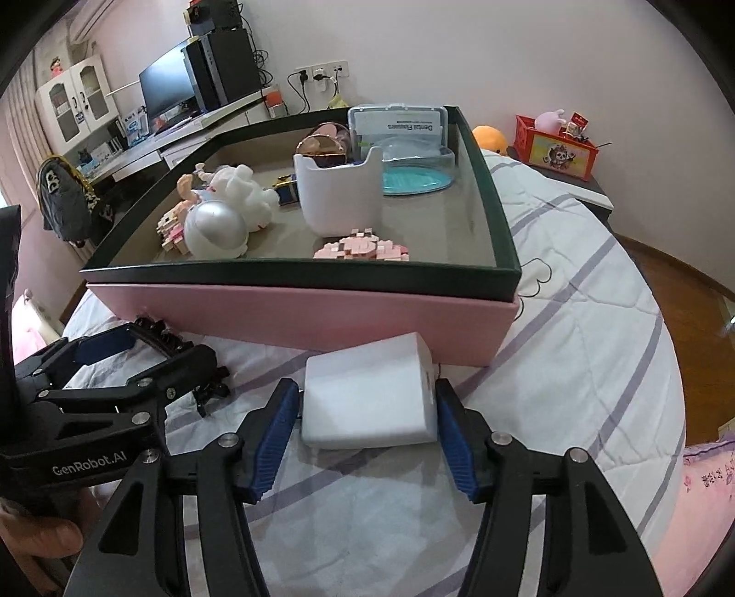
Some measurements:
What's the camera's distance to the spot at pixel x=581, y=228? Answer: 6.5 inches
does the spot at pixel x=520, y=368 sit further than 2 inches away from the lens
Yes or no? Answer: yes
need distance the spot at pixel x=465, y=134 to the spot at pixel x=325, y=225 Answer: 5.1 inches
